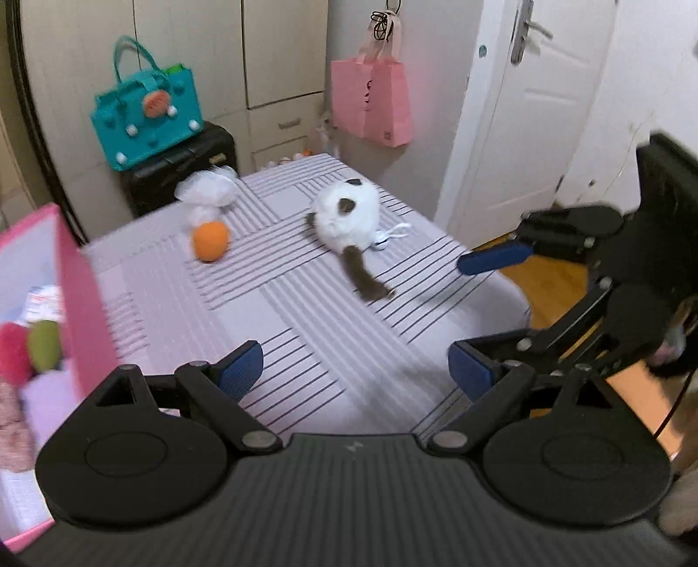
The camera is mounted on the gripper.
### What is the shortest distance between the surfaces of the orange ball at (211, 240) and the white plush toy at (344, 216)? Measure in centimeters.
8.8

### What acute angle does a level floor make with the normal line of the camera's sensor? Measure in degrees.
49

